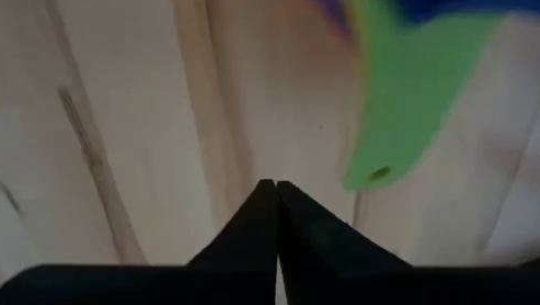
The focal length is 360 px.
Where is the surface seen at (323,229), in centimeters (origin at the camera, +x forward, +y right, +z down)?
(7.4, 1.1, 1.6)

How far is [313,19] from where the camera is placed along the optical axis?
0.163m

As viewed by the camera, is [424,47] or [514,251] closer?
[424,47]

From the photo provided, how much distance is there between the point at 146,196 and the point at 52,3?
0.101m

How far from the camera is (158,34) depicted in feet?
0.475

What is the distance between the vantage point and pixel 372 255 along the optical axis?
65 mm

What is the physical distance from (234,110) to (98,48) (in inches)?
2.65

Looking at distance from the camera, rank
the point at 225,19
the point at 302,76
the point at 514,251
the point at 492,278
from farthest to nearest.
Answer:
the point at 514,251
the point at 302,76
the point at 225,19
the point at 492,278

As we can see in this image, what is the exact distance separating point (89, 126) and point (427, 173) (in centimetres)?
21.1

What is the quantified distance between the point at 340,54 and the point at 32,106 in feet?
0.469

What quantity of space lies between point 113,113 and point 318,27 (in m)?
0.103

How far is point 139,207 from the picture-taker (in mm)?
188

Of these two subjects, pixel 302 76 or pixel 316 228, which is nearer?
pixel 316 228

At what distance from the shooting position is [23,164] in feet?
0.509

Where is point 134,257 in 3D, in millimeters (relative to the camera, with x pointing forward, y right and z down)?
(205, -80, 61)

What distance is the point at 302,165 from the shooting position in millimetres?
208

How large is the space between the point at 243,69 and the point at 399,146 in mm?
78

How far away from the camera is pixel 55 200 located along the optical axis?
0.170 metres

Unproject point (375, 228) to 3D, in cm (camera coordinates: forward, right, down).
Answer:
(26.1, 7.5, 5.4)

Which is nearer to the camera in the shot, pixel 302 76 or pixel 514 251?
pixel 302 76

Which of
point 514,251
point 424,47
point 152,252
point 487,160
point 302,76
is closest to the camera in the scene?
point 424,47

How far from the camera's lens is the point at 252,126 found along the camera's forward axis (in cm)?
18.3

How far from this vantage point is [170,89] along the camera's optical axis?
0.159 m
